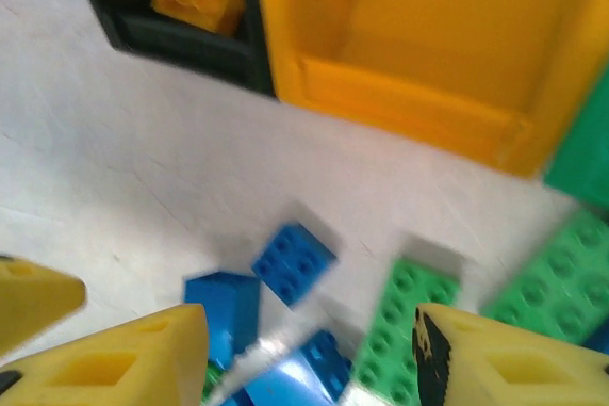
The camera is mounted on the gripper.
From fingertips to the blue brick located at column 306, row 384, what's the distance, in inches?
Estimated at 5 in.

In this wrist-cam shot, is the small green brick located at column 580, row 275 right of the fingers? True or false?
true

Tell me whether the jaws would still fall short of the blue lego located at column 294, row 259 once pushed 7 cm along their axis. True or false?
true

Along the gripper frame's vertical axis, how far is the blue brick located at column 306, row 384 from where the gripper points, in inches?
Go 4 in down.

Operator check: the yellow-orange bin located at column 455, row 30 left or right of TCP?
Should be right.

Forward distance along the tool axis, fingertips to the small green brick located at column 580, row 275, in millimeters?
63 mm in the pointing direction.

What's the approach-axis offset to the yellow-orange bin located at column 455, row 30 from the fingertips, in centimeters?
I'd say 15 cm.

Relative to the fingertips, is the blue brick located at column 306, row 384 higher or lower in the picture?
The blue brick located at column 306, row 384 is lower in the picture.

